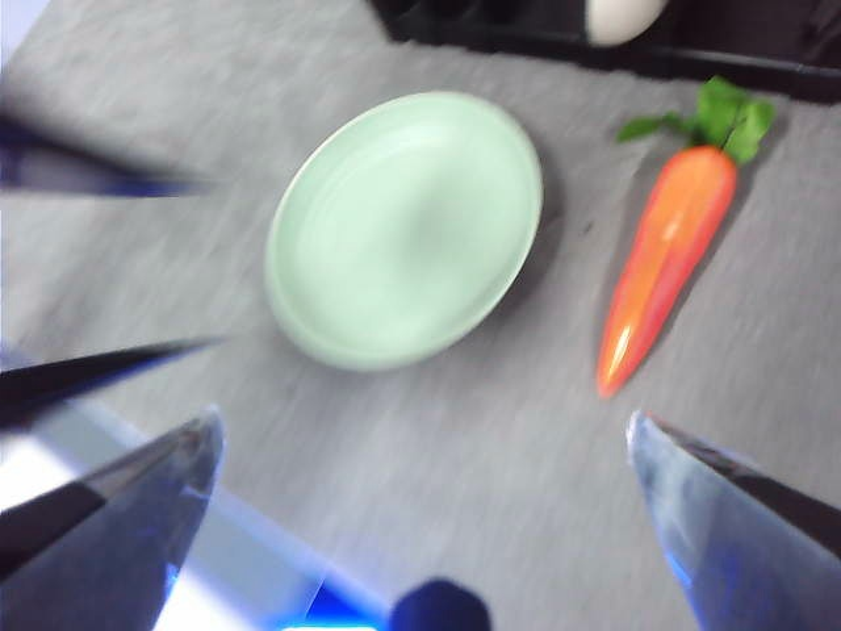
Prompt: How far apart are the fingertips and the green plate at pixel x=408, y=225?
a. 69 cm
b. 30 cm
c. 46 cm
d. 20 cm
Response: b

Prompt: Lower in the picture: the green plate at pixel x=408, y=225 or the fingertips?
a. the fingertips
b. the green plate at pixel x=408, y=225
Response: a

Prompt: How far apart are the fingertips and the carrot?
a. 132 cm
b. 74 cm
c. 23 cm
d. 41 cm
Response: c

